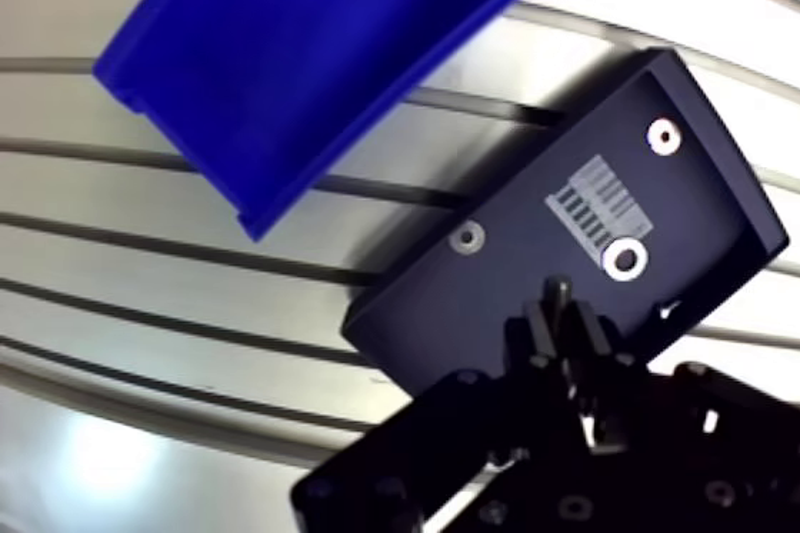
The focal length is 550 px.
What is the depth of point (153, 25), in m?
0.174
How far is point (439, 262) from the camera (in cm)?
28.0
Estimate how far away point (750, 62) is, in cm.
24.6
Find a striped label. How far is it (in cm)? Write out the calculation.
Pixel: (595, 207)
Endpoints: (573, 233), (627, 190)
Span in the image = √((627 - 573)² + (233 - 190)²) = 69 px
Real span ≈ 3.5 cm
Distance from the camera = focal length × real span / span in the image = 550 × 3.5 / 69 = 27.9 cm
